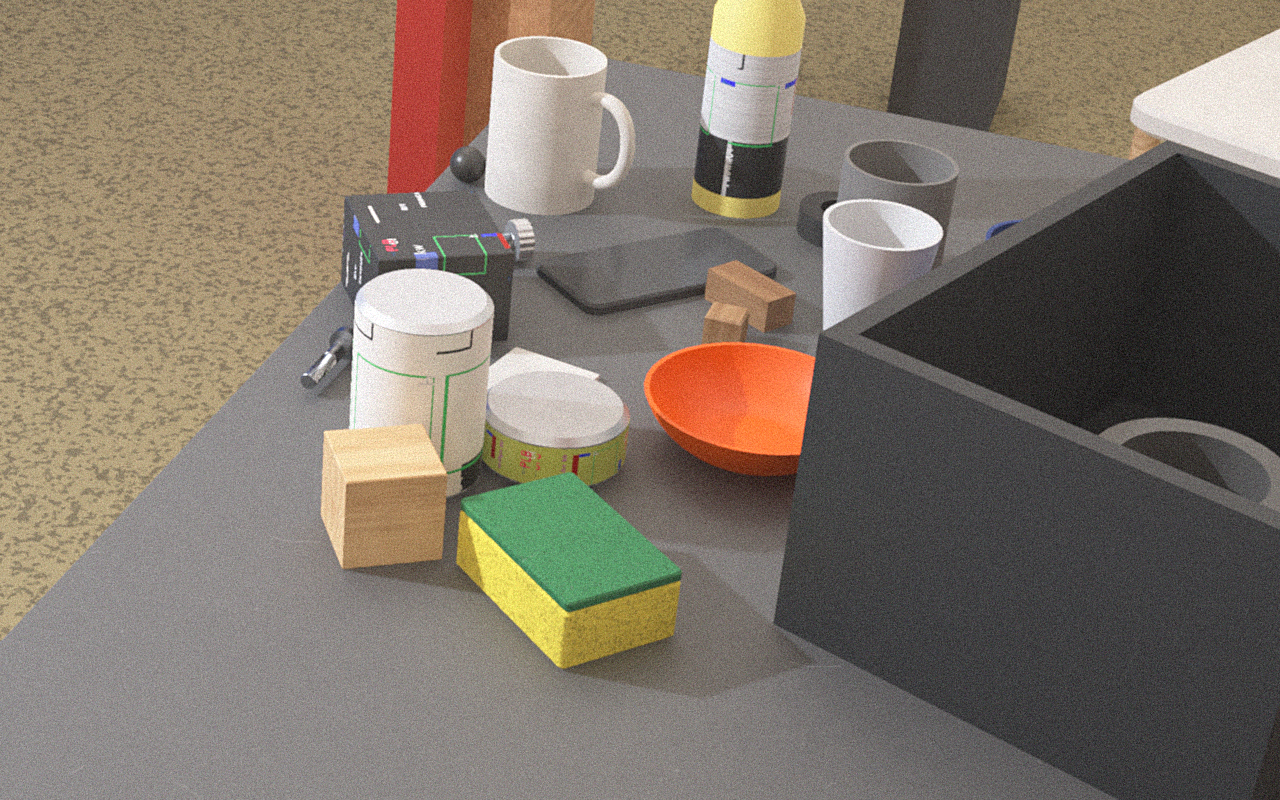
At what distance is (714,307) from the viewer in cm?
143.5

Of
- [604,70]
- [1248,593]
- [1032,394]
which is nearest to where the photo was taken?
[1248,593]

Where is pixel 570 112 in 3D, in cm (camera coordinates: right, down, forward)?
(-4.8, -19.7, 155.6)

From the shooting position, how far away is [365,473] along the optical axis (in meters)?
1.161

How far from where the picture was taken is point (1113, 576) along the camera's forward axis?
3.391ft

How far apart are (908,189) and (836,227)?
61 millimetres

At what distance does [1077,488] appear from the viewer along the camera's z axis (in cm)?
103.0

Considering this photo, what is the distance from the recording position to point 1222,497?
0.992 m

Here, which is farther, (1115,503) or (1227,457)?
(1227,457)

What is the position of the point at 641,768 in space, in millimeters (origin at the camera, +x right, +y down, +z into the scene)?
(1, 172, 1058)

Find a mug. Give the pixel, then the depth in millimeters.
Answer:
[551, 126], 1558 millimeters

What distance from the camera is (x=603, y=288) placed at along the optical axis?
4.851 feet

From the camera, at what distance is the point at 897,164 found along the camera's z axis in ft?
5.094

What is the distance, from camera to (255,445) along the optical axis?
1.277 meters

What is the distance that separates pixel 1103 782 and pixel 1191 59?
3065 mm

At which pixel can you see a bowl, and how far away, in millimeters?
(734, 404), 1363 millimeters

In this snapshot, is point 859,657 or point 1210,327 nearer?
point 859,657

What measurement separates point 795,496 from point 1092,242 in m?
0.277

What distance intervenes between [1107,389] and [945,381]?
0.374 m
